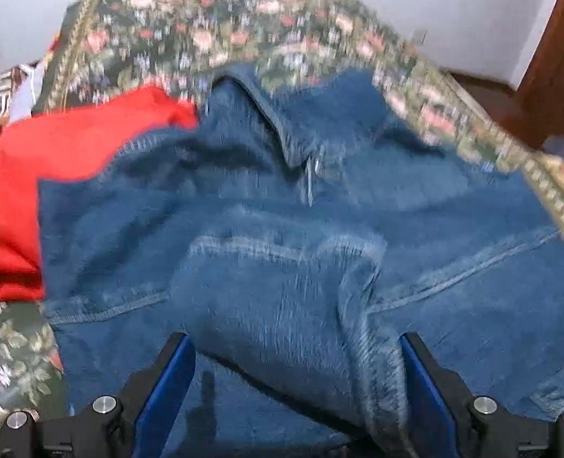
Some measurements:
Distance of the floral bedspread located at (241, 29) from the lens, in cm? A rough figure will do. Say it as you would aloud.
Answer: Fifty-three centimetres.
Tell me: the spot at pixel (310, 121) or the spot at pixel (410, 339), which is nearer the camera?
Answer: The spot at pixel (410, 339).
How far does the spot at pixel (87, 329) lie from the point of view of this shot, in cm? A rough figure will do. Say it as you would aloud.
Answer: Seventeen centimetres.
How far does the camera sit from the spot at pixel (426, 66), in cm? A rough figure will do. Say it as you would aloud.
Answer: Fifty-six centimetres.
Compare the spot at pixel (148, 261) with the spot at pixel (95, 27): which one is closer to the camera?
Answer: The spot at pixel (148, 261).
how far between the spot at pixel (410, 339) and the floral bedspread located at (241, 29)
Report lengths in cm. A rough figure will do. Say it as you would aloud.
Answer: Sixty centimetres.
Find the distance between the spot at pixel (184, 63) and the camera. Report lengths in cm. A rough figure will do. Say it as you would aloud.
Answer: Fifty centimetres.
